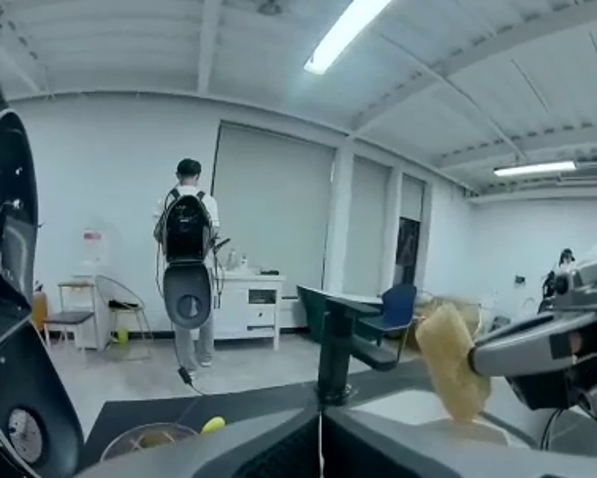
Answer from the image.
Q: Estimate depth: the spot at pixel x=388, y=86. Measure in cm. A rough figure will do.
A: Somewhere near 241 cm.
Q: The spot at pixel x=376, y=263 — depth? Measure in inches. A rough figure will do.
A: Around 140 in.
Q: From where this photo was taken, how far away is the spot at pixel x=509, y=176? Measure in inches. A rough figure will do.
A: Approximately 128 in.
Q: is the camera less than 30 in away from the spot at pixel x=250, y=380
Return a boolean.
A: False
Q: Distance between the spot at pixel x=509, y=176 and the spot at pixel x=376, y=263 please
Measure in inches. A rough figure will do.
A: My estimate is 111 in.
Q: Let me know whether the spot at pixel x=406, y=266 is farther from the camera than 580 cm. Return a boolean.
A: False
